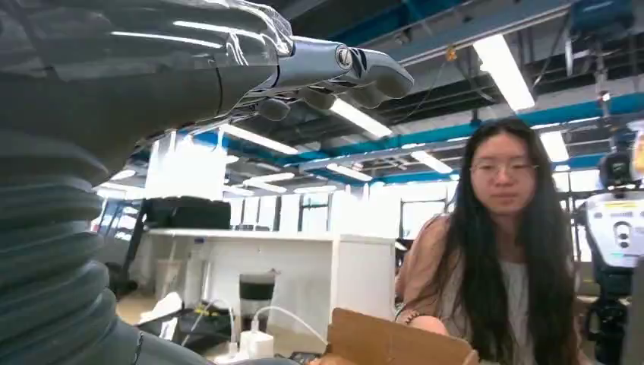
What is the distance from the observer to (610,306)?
1634 millimetres

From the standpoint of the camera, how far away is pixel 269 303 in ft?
2.75

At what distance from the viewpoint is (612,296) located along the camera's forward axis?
1622 millimetres

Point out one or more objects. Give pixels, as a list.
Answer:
- person (501,250)

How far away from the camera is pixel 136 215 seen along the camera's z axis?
1.19 m
